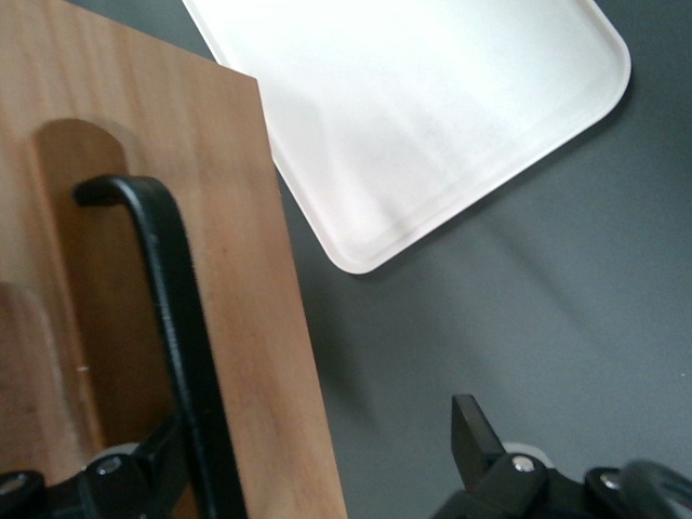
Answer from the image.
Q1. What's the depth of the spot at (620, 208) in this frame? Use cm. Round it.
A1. 29 cm.

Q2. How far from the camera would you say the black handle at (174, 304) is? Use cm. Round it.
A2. 11 cm.

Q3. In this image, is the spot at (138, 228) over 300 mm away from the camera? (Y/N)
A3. N.

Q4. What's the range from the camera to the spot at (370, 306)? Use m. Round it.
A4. 0.39 m.

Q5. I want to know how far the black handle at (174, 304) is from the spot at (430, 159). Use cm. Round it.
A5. 27 cm.

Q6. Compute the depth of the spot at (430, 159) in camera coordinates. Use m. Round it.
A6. 0.34 m.

